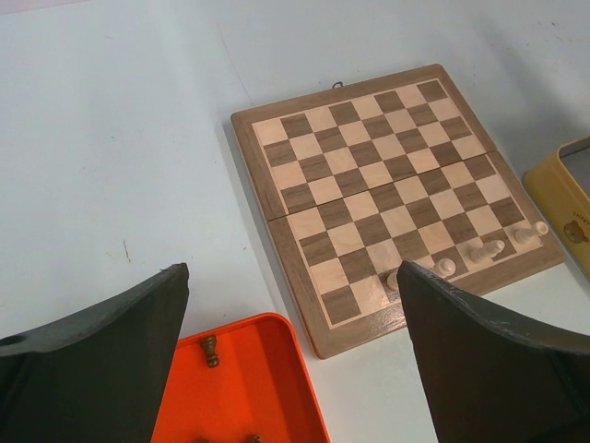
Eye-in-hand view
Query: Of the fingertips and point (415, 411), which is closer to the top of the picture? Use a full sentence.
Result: The fingertips are nearer the top of the picture than point (415, 411).
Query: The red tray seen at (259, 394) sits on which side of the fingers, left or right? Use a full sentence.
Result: The lateral correction needed for the red tray seen at (259, 394) is to the left.
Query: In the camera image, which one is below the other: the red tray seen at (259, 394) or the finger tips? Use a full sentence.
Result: The red tray seen at (259, 394) appears below the finger tips in the camera image.
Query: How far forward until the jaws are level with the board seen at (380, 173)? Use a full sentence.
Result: Ignoring sideways offset, the board seen at (380, 173) is ahead of the fingertips along the approach axis by 217 millimeters.
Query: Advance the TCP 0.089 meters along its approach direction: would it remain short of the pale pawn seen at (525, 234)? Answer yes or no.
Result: yes
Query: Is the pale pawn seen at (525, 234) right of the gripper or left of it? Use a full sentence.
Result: To reach the pale pawn seen at (525, 234), the hand has to go right.
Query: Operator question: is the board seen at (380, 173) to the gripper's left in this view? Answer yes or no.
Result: no
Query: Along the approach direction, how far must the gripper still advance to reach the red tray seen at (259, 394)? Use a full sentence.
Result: For the fingertips to be even with the red tray seen at (259, 394), the arm must advance 7 millimeters.
